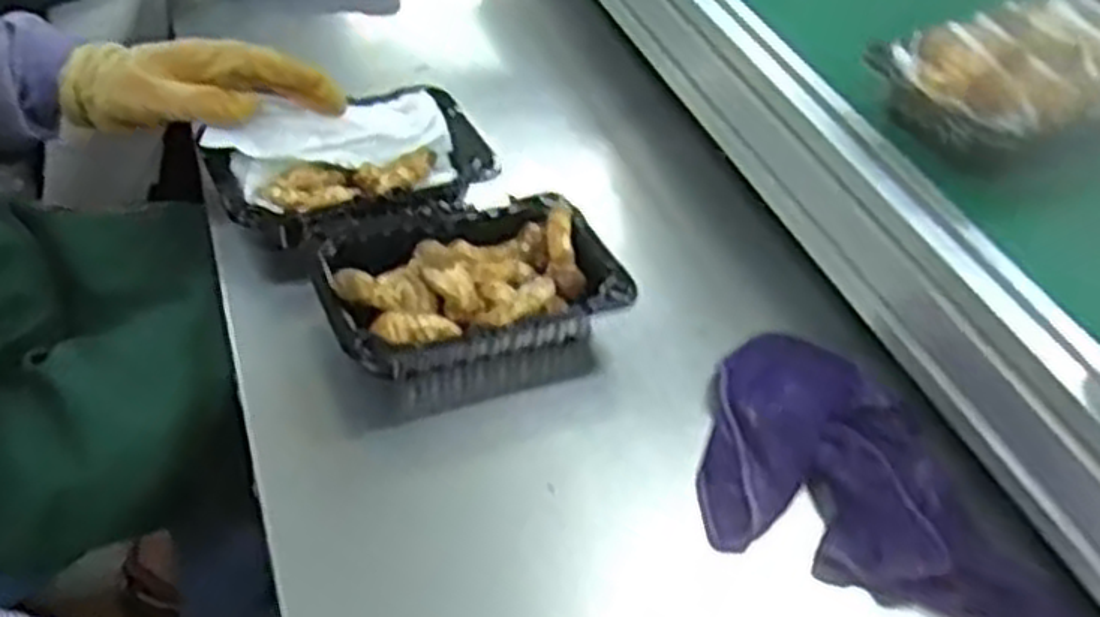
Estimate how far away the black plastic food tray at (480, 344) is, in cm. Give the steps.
Edge pixels: (329, 322), (615, 257)
Real size ≈ 18.8 cm
Size in pixels = √((615 − 329)² + (322 − 257)²) = 293 px
Focal length ≈ 1060 px
Distance from the camera = focal length × real size ÷ size in pixels = 1060 × 18.8 ÷ 293 = 68.0 cm
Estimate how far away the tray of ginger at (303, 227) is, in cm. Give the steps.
Edge pixels: (219, 197), (488, 144)
Real size ≈ 18.7 cm
Size in pixels = √((488 − 219)² + (197 − 144)²) = 274 px
Distance from the camera = focal length × real size ÷ size in pixels = 1060 × 18.7 ÷ 274 = 72.3 cm
